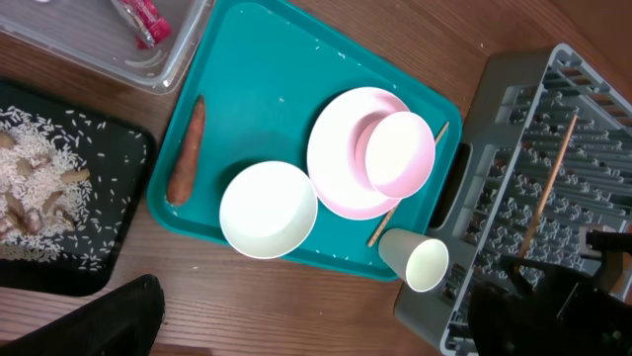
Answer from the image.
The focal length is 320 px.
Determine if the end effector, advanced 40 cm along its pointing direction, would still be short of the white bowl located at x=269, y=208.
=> no
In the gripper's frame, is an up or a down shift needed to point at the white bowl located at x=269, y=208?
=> down
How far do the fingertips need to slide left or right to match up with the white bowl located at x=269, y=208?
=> 6.1 cm left
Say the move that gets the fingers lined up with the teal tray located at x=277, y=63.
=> 4.9 cm left, 2.6 cm up
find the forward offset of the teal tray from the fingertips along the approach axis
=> 35.1 cm
